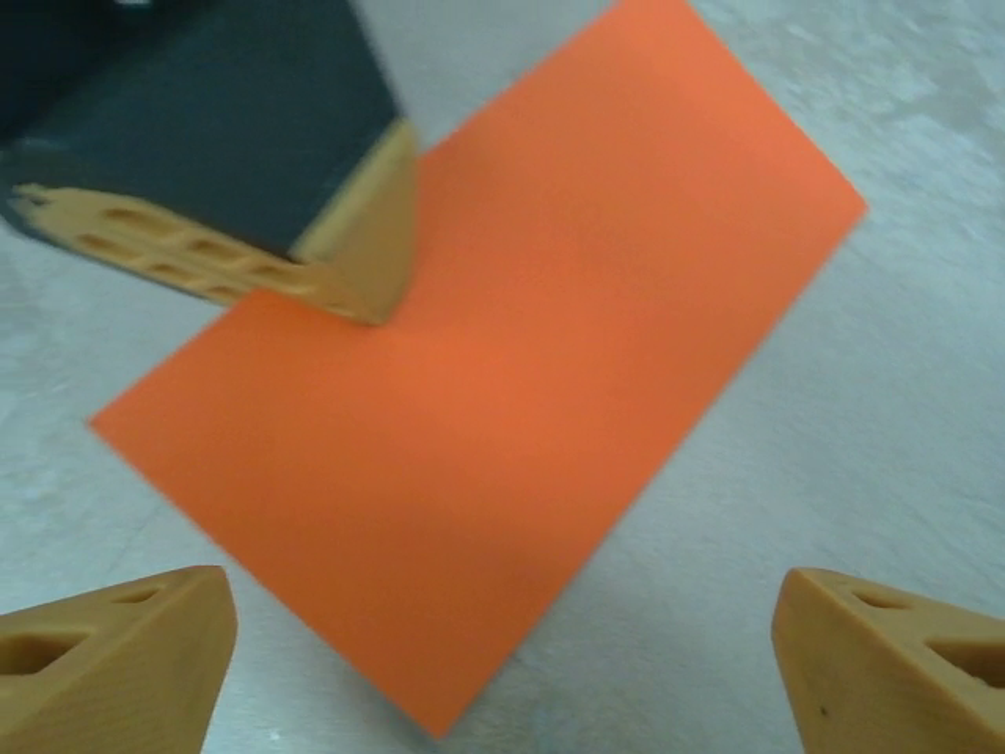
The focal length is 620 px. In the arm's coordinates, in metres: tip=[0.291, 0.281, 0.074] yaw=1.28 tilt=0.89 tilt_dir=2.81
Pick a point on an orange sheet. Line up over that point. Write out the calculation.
Orange sheet: at (416, 475)
Spot straight below the gripper: (495, 615)
Offset right in the image ≈ -0.017 m
Offset up in the image ≈ 0.026 m
Image right, in the arm's axes = (cos(yaw), sin(yaw)) = (cos(1.28), sin(1.28)) = (0.287, 0.958)
Image up, in the arm's axes = (-sin(yaw), cos(yaw)) = (-0.958, 0.287)
Move = offset right × image right + offset up × image up = -0.017 × (0.287, 0.958) + 0.026 × (-0.958, 0.287) = (-0.030, -0.009) m
Target = tip + move = (0.291, 0.281) + (-0.030, -0.009) = (0.261, 0.272) m
Distance to move = √((-0.030)² + (-0.009)²) = 0.031 m
Lined up before the move (within 0.02 m)? 0.031 ≥ 0.02, so no
